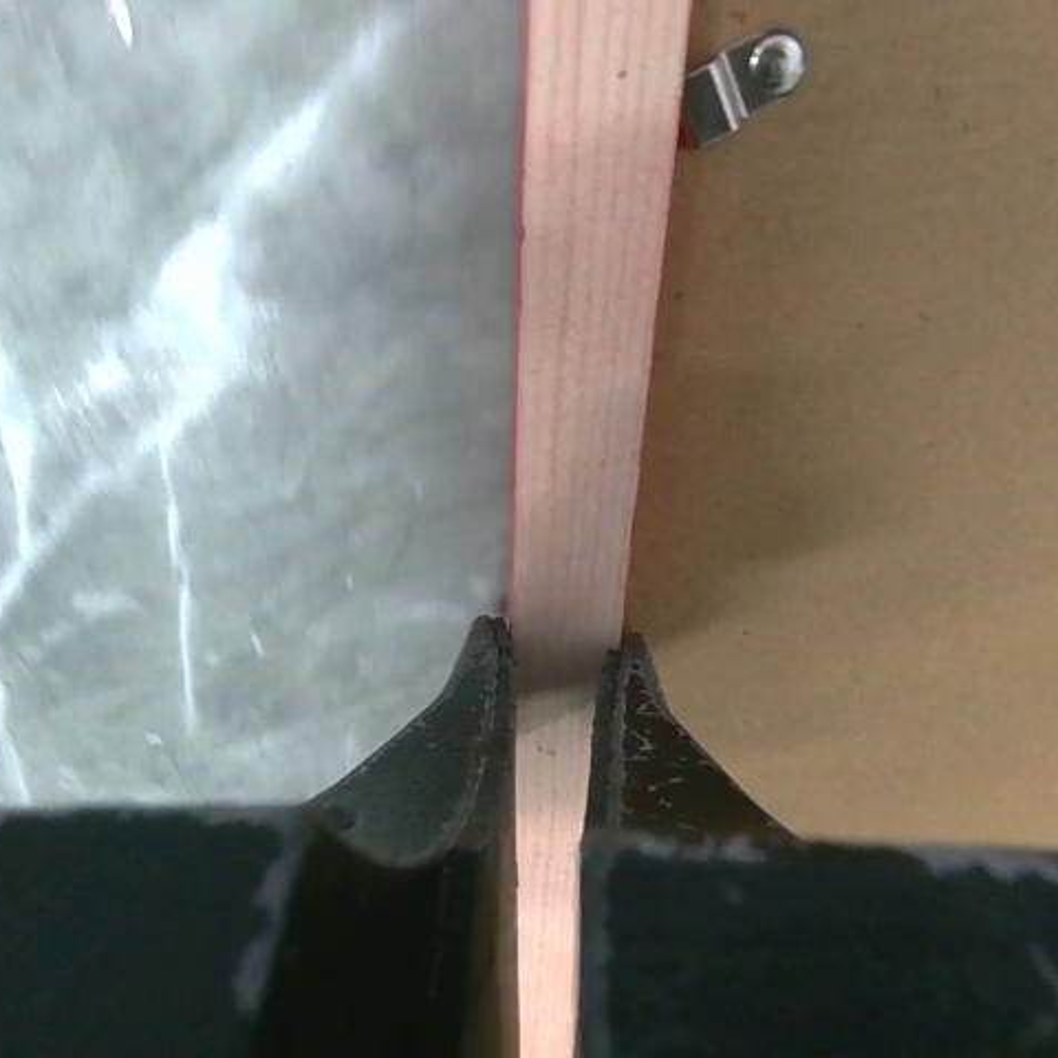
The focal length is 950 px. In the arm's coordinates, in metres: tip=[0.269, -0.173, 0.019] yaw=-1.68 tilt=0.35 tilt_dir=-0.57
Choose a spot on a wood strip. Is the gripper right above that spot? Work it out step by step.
Wood strip: pixel (602, 45)
Spot straight below the gripper: (571, 612)
Gap right in the picture ≈ 0.003 m
Gap up in the picture ≈ 0.085 m
Picture right, in the arm's axes = (cos(yaw), sin(yaw)) = (cos(-1.68), sin(-1.68)) = (-0.109, -0.994)
Picture up, in the arm's axes = (-sin(yaw), cos(yaw)) = (0.994, -0.109)
Move = gap right × picture right + gap up × picture up = 0.003 × (-0.109, -0.994) + 0.085 × (0.994, -0.109) = (0.084, -0.012) m
Goal = tip + move = (0.269, -0.173) + (0.084, -0.012) = (0.353, -0.185) m
Distance to move = √(0.084² + (-0.012)²) = 0.085 m
Lined up (within 0.02 m)? 0.085 ≥ 0.02, so no
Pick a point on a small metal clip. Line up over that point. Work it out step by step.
Small metal clip: pixel (752, 76)
Spot straight below the gripper: (571, 612)
Gap right in the picture ≈ 0.021 m
Gap up in the picture ≈ 0.081 m
Picture right, in the arm's axes = (cos(yaw), sin(yaw)) = (cos(-1.68), sin(-1.68)) = (-0.109, -0.994)
Picture up, in the arm's axes = (-sin(yaw), cos(yaw)) = (0.994, -0.109)
Move = gap right × picture right + gap up × picture up = 0.021 × (-0.109, -0.994) + 0.081 × (0.994, -0.109) = (0.078, -0.030) m
Goal = tip + move = (0.269, -0.173) + (0.078, -0.030) = (0.347, -0.203) m
Distance to move = √(0.078² + (-0.030)²) = 0.084 m
Lined up to begin with (within 0.02 m)? 0.084 ≥ 0.02, so no
